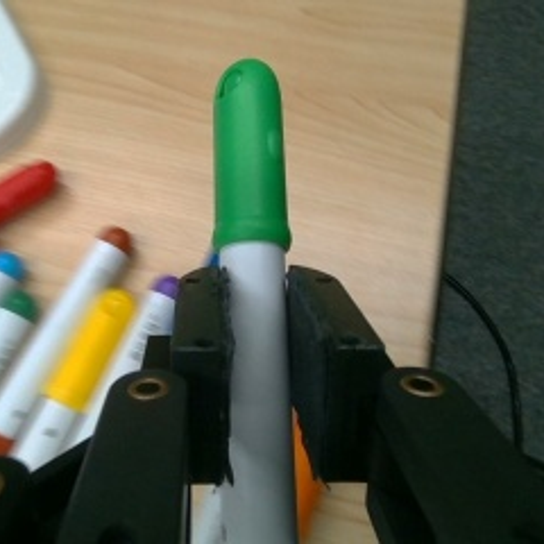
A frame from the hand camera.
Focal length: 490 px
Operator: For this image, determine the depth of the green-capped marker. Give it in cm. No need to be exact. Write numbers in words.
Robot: Eleven centimetres.
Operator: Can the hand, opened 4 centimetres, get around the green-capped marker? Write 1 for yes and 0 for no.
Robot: 1
